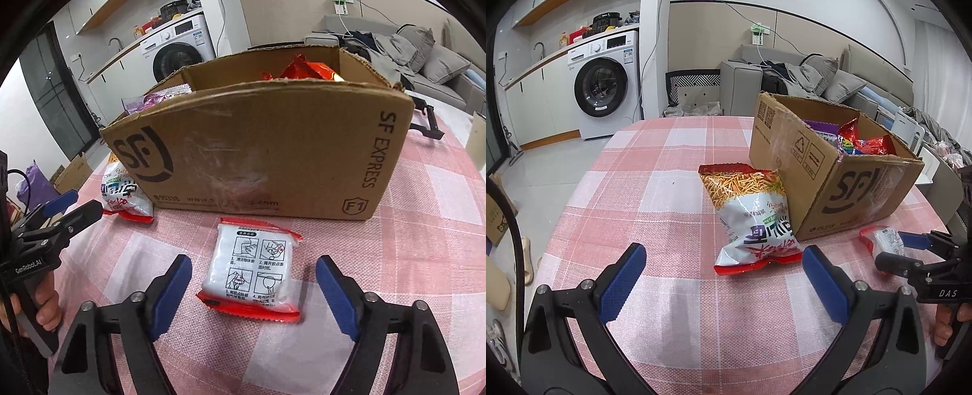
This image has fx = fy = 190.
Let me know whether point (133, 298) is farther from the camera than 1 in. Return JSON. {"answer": true}
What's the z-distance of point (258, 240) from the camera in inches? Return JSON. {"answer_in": 4.7}
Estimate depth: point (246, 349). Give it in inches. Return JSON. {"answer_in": 3.8}
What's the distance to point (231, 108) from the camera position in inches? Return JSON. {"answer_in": 3.5}
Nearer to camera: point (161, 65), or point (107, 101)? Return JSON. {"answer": "point (161, 65)"}
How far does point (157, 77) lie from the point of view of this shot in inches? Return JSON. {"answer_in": 53.5}
